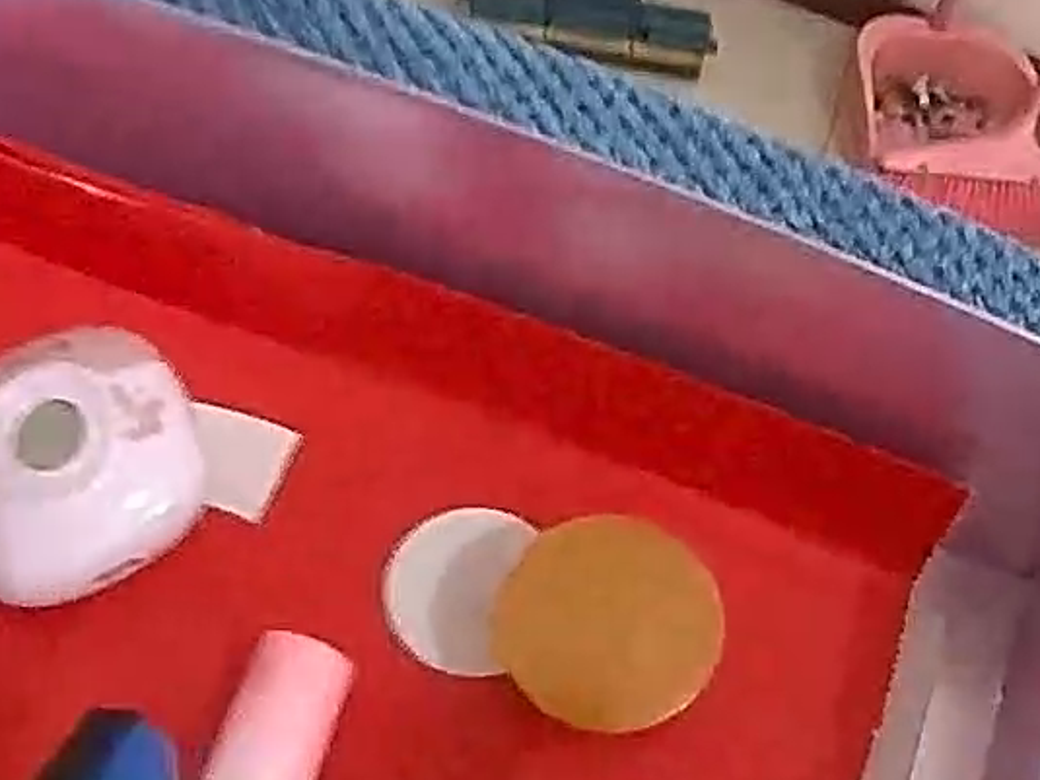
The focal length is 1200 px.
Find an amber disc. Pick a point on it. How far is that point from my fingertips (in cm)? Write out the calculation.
Where the fingertips would meet: pixel (616, 724), depth ≈ 12.9 cm
Amber disc: pixel (607, 617), depth ≈ 19.6 cm
Ahead = object depth - fingertip depth = 19.6 - 12.9 = 6.7 cm
Right of the fingertips ≈ -0.1 cm
Down from the fingertips ≈ 0.0 cm
Straight-line distance = sqrt(ahead^2 + right^2 + down^2) = sqrt(6.7^2 + (-0.1)^2 + 0.0^2) = 6.7 cm
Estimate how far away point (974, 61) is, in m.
1.320
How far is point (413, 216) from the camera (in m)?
0.206
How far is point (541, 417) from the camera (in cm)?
22.5
